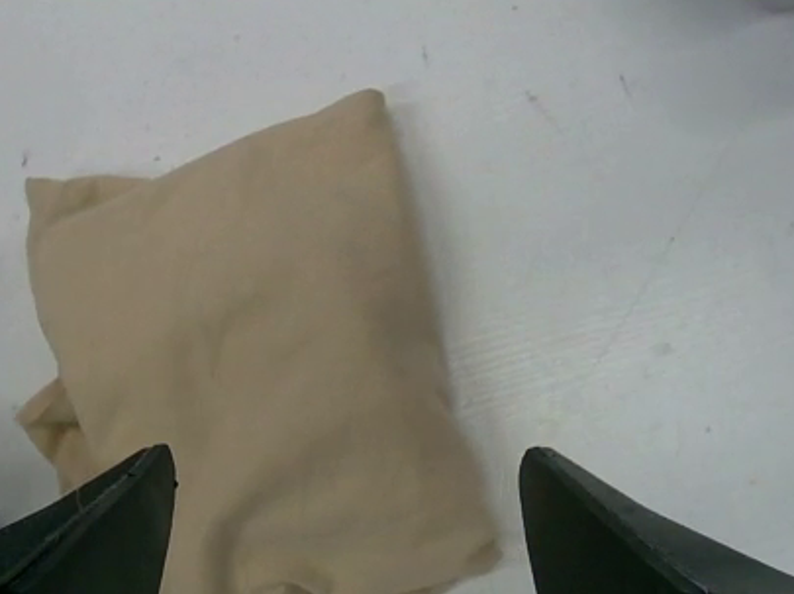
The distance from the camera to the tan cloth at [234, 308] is 337 millimeters.
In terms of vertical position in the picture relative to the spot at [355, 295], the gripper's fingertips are further down.
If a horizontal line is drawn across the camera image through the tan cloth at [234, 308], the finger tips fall below it.
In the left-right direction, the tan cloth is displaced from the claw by 51 millimeters left.
